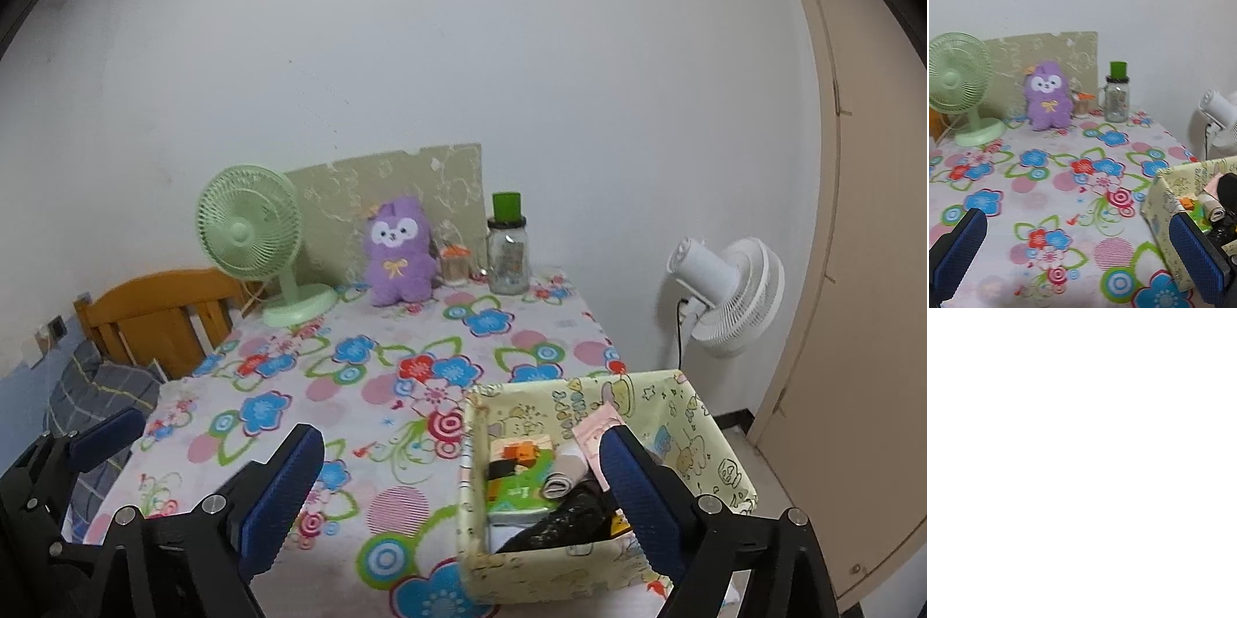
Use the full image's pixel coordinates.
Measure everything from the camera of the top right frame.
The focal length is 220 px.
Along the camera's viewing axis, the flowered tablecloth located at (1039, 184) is 0.430 meters out.
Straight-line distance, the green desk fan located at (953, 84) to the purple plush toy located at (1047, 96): 0.270 meters.
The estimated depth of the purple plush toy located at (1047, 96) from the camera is 0.622 meters.
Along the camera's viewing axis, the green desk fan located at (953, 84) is 0.446 meters out.
